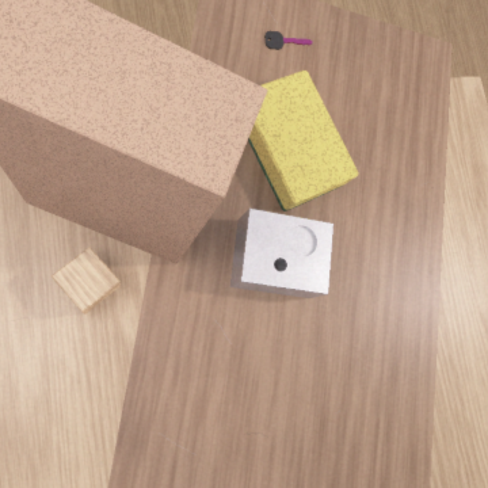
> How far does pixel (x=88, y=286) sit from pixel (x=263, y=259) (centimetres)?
14.1 centimeters
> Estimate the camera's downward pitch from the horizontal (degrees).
73 degrees
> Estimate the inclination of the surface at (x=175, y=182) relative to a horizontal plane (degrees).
89 degrees
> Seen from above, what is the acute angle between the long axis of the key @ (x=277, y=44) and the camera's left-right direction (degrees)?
6 degrees
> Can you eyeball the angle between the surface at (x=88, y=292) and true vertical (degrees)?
90 degrees
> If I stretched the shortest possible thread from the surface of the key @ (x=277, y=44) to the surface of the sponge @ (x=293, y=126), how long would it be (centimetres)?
4.2 centimeters
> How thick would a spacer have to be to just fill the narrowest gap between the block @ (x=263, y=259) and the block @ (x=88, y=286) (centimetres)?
9.6 centimeters
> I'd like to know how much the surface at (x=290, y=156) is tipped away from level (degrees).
0 degrees
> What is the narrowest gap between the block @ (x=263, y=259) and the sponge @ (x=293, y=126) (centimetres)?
1.6 centimeters
